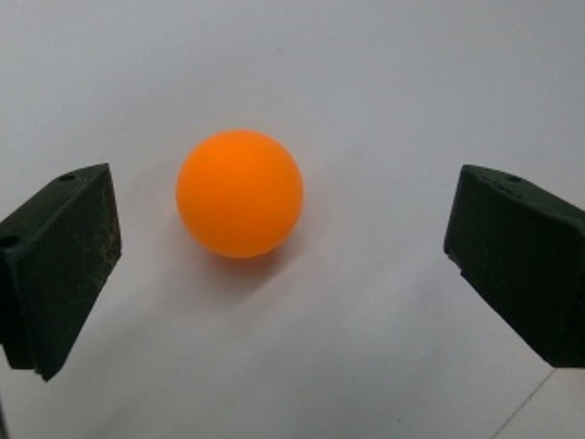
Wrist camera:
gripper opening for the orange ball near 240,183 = 3.7 centimetres
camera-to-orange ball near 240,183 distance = 11.1 centimetres
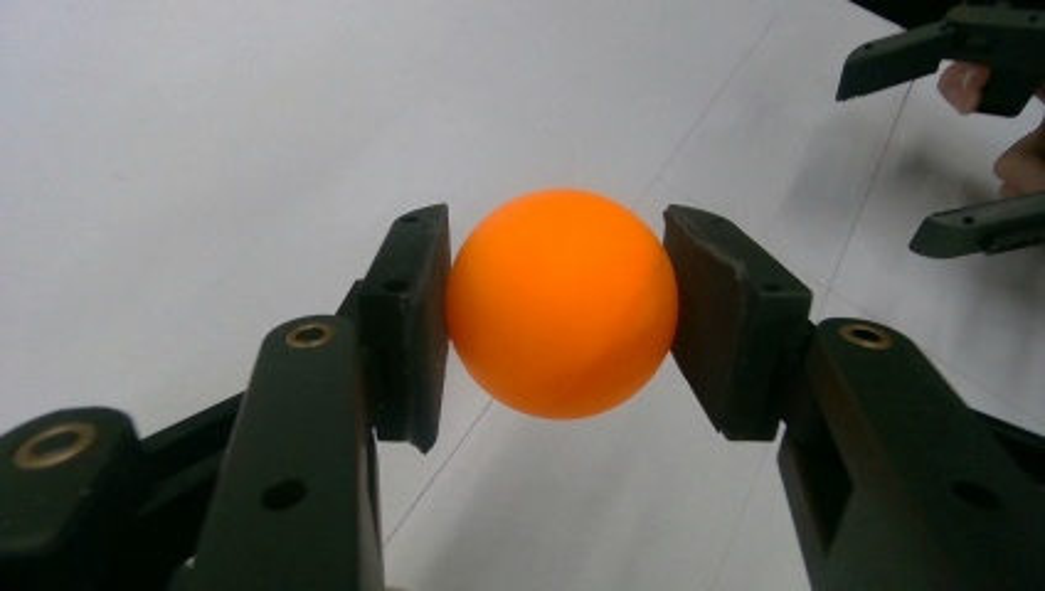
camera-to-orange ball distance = 8.6 centimetres
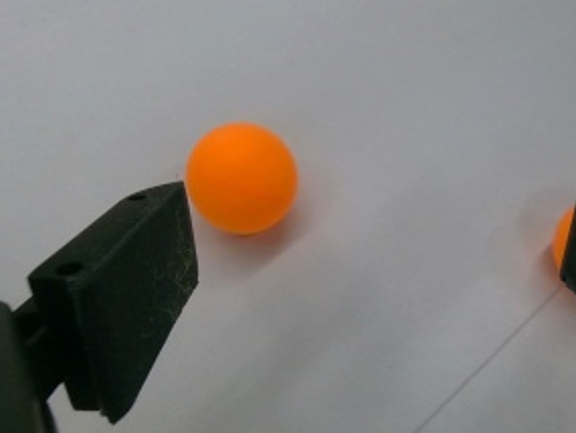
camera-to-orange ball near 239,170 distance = 14.6 centimetres
